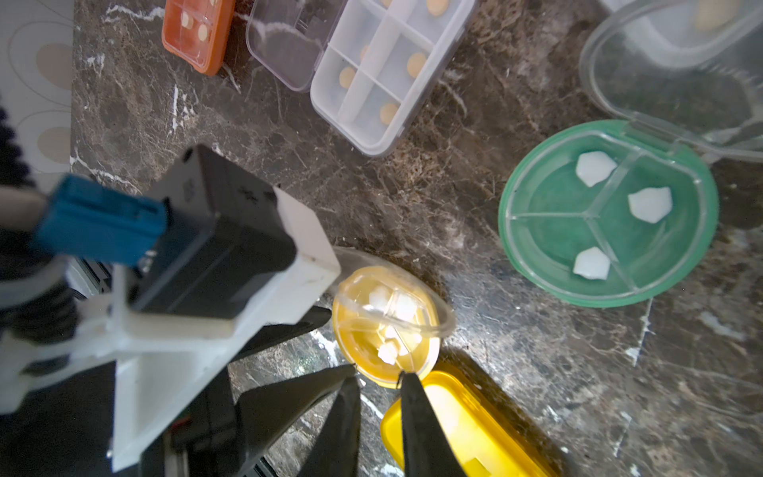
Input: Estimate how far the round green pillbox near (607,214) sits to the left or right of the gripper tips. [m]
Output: right 0.103
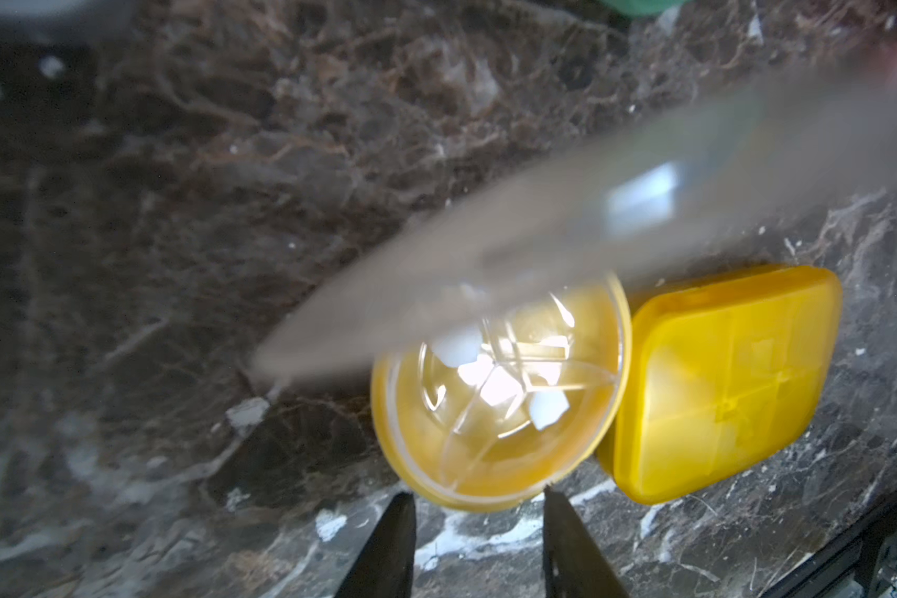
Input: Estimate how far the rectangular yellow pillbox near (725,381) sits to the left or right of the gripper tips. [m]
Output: right 0.081
